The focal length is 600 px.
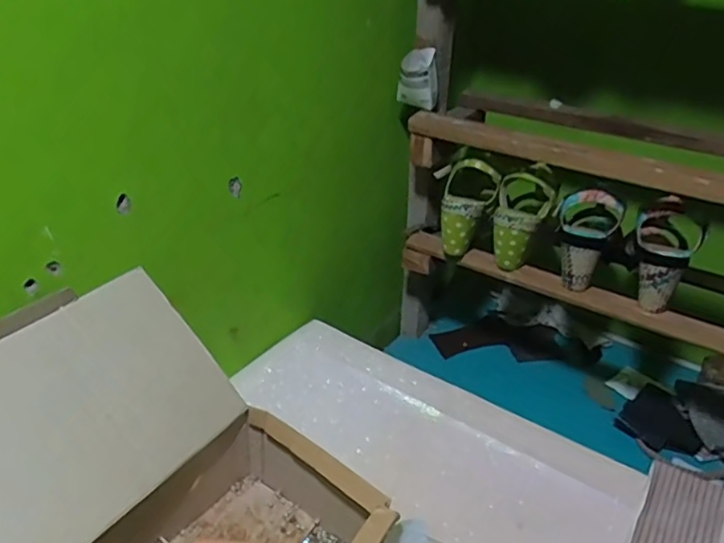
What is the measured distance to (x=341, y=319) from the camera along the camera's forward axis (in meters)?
1.029

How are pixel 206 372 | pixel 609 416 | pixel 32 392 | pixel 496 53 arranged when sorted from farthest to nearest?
pixel 496 53 → pixel 609 416 → pixel 206 372 → pixel 32 392

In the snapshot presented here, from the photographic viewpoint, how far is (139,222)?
0.665m

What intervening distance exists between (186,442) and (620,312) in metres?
0.587

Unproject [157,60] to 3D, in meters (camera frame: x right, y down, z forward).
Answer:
(-0.206, -0.212, 0.608)

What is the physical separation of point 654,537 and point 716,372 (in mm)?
532

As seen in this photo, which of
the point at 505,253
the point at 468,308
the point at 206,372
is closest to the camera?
the point at 206,372

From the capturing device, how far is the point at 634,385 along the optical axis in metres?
1.068

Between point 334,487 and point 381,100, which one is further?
point 381,100

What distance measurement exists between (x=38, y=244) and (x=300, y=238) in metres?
0.398

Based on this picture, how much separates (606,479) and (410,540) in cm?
27.9

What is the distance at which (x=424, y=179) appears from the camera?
1004 millimetres

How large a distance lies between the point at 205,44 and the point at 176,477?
45.0 cm

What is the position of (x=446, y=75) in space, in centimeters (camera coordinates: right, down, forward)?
(13.1, -30.4, 93.6)

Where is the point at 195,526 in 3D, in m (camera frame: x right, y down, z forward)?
(-0.176, 0.270, 0.640)

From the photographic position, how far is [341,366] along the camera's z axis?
33.61 inches

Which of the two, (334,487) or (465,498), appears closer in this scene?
(334,487)

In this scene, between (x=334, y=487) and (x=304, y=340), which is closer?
(x=334, y=487)

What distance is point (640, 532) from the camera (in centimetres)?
64.7

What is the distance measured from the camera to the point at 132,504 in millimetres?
550

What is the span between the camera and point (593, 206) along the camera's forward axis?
2.806ft

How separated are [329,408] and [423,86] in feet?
1.589

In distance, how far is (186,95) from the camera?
65.5cm
